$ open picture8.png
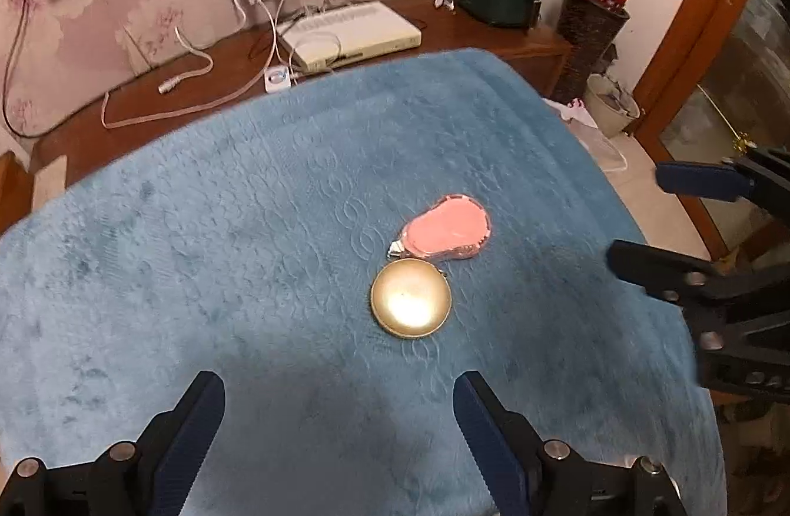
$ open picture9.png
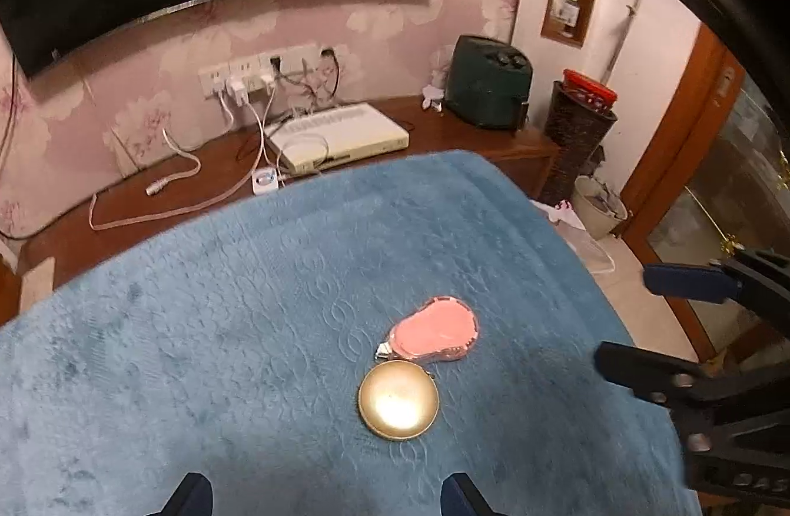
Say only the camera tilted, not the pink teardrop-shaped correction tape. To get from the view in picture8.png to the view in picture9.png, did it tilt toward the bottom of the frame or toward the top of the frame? toward the top of the frame
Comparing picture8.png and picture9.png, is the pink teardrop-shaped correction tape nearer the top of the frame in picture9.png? no
